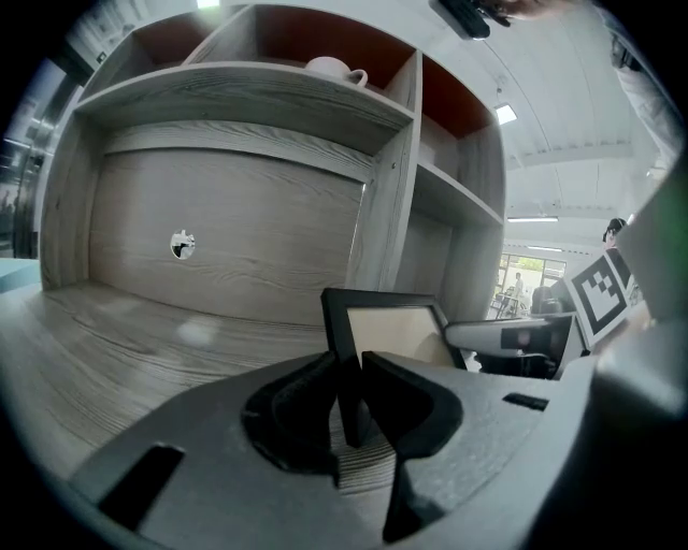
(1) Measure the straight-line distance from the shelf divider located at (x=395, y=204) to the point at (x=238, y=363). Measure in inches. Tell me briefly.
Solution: roughly 10.2 inches
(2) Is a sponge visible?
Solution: Nope.
